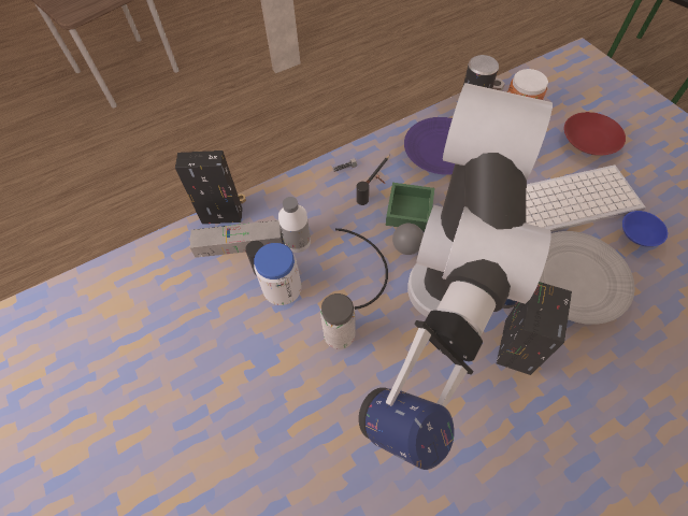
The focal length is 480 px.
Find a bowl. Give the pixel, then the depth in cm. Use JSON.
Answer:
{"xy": [595, 133], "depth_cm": 119.1}

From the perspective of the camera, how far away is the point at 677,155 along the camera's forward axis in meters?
1.16

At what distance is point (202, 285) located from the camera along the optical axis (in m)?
1.00

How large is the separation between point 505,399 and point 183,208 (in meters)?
1.67

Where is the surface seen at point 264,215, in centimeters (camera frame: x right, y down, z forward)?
(-18.0, -9.7, 109.0)

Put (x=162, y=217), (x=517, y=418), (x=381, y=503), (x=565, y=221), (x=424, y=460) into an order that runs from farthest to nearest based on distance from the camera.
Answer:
1. (x=162, y=217)
2. (x=565, y=221)
3. (x=517, y=418)
4. (x=381, y=503)
5. (x=424, y=460)

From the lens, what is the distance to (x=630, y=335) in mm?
925

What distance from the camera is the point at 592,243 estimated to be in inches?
39.95

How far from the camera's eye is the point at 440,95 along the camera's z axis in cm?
244.4

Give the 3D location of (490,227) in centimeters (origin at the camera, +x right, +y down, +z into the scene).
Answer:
(19.5, -4.1, 63.6)

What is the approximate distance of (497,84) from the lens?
4.220ft

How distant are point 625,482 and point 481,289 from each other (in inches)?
18.63

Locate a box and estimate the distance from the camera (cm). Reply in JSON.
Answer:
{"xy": [210, 186], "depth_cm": 97.0}

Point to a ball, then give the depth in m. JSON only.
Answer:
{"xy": [407, 239], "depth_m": 0.977}

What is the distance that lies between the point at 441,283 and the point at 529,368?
21.9 cm

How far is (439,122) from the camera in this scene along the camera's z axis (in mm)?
1204

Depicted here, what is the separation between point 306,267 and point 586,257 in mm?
590

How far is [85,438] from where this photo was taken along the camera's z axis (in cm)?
85.0

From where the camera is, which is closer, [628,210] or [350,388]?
[350,388]

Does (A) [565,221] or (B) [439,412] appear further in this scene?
(A) [565,221]
